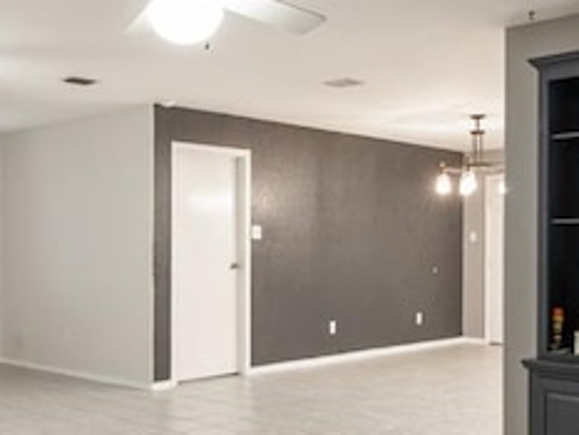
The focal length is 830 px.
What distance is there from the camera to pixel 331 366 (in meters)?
8.38

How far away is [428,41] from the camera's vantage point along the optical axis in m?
5.01

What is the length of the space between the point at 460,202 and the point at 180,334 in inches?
186

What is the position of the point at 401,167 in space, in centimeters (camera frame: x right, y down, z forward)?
(126, -56, 962)

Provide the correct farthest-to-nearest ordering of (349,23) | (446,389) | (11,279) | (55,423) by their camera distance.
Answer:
1. (11,279)
2. (446,389)
3. (55,423)
4. (349,23)

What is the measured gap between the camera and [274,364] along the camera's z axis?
8.01 m

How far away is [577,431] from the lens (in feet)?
13.7

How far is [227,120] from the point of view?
7639mm

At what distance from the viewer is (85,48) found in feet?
16.6

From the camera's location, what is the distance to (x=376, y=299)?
30.1 feet

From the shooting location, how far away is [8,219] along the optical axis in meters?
8.56

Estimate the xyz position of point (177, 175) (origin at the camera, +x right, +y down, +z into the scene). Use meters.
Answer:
(-0.99, -0.37, 7.29)

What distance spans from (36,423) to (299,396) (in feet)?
7.09

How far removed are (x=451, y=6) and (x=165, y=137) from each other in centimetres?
338

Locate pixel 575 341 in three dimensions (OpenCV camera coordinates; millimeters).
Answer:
(1492, 656, 4454)

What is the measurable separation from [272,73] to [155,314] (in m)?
2.36

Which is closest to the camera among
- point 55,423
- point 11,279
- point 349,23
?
point 349,23

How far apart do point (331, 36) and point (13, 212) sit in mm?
4887

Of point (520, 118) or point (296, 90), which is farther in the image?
point (296, 90)

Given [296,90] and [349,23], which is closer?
[349,23]

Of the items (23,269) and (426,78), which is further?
(23,269)

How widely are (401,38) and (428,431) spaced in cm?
255

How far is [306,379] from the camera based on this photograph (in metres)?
7.65
